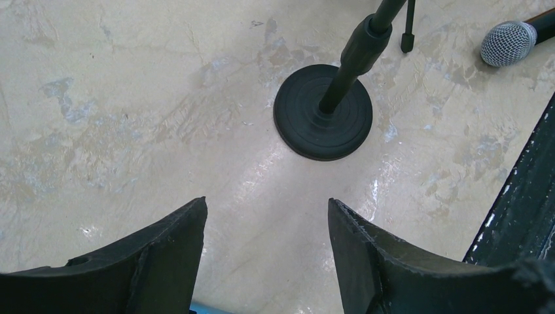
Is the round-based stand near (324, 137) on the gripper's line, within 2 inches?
No
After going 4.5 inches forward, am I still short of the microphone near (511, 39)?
Yes
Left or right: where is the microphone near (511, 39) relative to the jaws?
Right
